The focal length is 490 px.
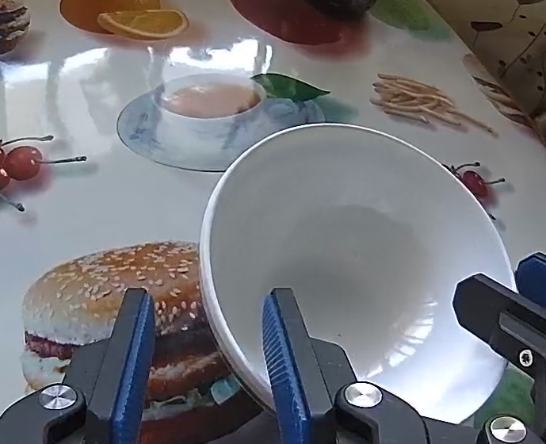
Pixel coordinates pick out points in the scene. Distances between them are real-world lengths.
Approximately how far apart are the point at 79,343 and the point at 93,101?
0.12m

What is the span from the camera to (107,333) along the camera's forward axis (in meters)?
0.17

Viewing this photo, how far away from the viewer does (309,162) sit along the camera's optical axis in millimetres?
169

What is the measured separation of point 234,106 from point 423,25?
0.21 m

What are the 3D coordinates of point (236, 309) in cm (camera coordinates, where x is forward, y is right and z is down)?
(14.5, -1.1, 2.6)

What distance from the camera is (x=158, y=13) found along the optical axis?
0.28m

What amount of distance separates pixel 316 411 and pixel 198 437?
0.10 meters

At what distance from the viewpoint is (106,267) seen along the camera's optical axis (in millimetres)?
183

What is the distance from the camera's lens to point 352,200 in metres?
0.18

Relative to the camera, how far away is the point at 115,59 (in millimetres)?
244

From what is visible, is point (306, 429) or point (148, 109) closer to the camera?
point (306, 429)

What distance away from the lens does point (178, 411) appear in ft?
0.54

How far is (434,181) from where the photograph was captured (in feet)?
0.58

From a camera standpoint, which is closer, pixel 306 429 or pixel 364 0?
pixel 306 429

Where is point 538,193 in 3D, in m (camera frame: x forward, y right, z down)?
(0.288, 0.177, -0.015)

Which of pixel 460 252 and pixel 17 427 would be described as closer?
pixel 17 427

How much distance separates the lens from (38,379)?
0.499 ft

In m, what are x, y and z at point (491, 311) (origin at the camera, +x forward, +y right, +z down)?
(0.143, 0.070, 0.029)

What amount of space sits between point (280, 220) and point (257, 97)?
0.11 meters

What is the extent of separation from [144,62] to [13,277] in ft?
0.46

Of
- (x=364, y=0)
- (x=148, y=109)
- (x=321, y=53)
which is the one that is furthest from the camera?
(x=364, y=0)

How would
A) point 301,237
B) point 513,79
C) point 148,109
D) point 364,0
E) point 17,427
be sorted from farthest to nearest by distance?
point 513,79
point 364,0
point 148,109
point 301,237
point 17,427

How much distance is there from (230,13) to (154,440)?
255mm
